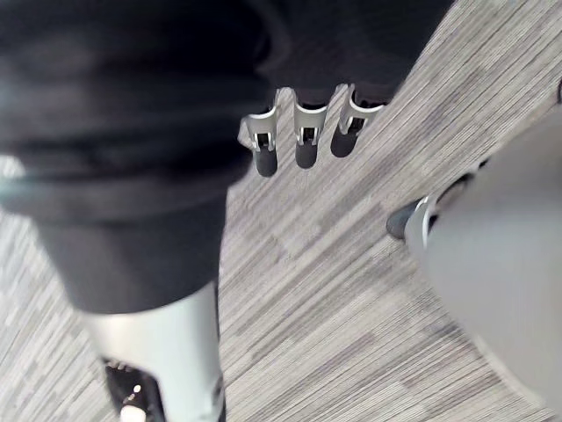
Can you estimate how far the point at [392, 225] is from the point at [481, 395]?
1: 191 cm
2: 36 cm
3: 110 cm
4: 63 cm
2
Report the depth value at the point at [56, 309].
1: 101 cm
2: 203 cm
1
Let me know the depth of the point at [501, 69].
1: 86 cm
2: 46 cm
2
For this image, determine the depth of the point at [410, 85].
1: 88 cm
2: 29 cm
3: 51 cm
3
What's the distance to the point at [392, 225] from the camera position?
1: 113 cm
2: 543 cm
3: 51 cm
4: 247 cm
3
